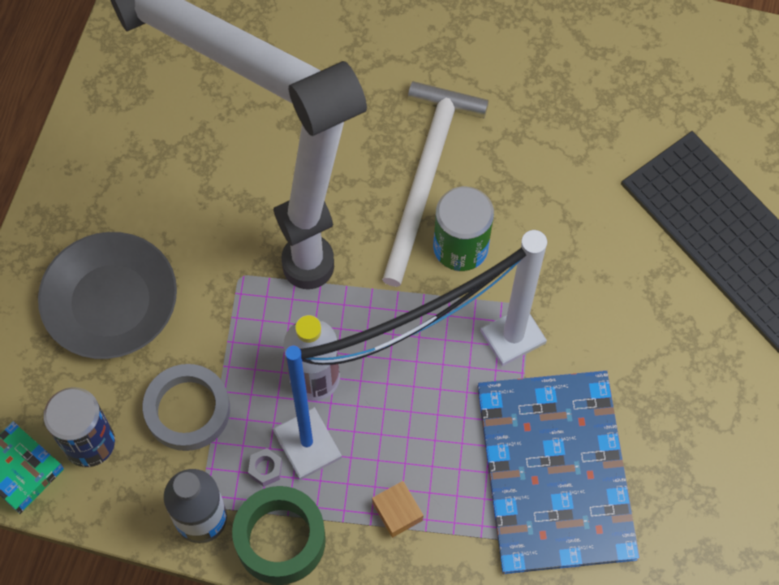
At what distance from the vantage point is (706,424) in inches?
73.19

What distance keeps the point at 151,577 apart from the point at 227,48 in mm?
1448

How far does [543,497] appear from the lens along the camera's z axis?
180.1cm

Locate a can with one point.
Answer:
[79, 426]

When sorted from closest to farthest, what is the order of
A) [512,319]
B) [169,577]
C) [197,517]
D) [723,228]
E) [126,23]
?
[126,23] → [197,517] → [512,319] → [723,228] → [169,577]

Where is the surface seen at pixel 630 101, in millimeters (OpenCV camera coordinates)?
(339, -267, 2048)

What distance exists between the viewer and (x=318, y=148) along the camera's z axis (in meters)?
1.464

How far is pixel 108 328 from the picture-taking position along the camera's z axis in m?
1.903

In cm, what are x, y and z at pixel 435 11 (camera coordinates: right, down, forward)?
(6.6, -40.5, 210.6)

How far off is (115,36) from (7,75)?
1073 millimetres

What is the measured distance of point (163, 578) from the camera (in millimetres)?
2652

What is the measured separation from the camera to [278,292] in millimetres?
1926

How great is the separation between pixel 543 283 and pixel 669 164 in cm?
24.7

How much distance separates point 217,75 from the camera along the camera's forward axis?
2.061 m

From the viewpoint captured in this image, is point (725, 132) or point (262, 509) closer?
point (262, 509)

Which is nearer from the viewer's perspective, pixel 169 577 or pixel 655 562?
pixel 655 562

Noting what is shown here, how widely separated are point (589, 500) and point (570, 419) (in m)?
0.107

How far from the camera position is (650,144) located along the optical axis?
2.021 m
